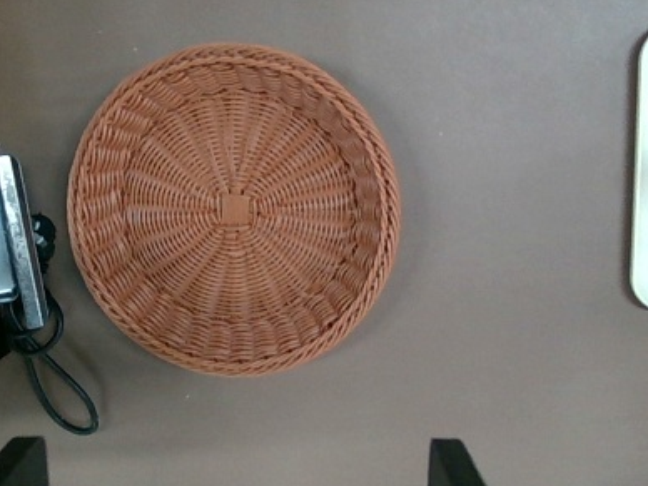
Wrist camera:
how far is the basket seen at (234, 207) away from the gripper tips
a. 21.4 centimeters
b. 94.4 centimeters
c. 44.9 centimeters
d. 10.2 centimeters
Answer:
c.
